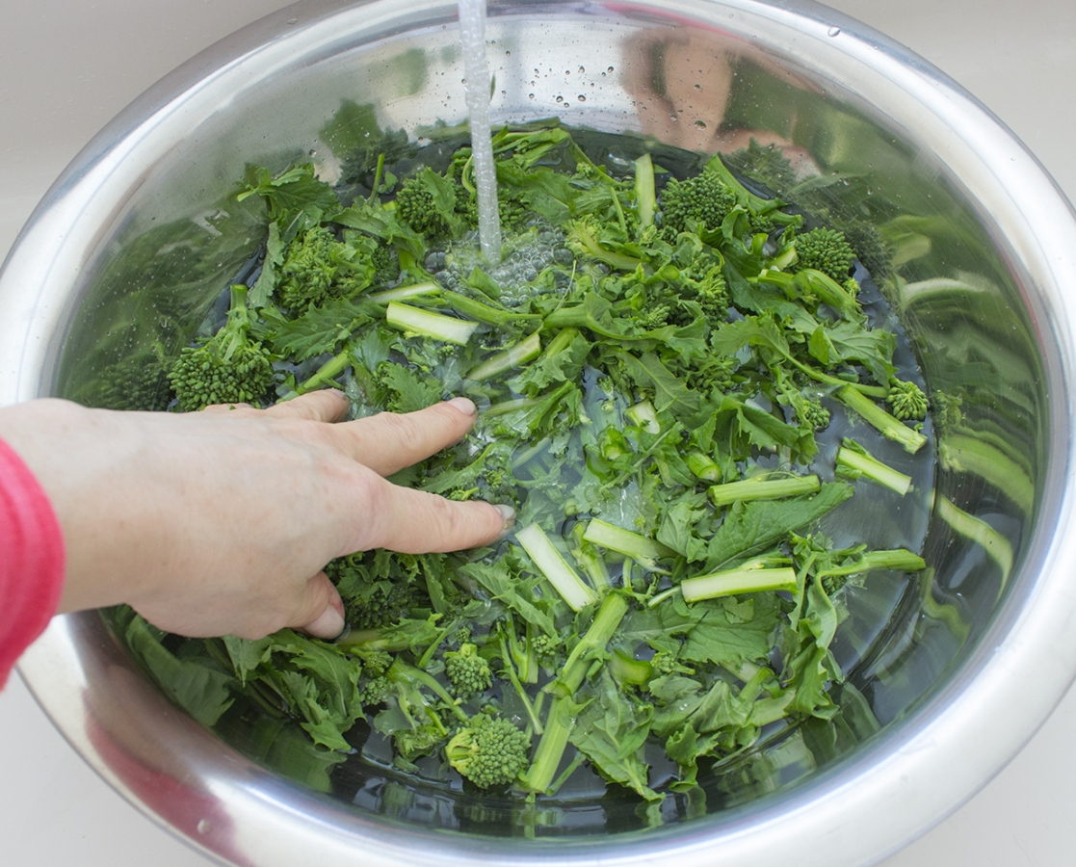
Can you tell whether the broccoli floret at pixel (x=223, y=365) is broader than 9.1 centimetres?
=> no
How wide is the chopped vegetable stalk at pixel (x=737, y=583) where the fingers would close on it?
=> about 1.0 centimetres
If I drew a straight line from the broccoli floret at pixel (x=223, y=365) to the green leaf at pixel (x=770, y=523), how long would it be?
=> about 26.5 centimetres
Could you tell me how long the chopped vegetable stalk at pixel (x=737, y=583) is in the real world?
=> about 5.0 centimetres
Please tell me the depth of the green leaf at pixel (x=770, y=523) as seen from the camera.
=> about 43.6 centimetres
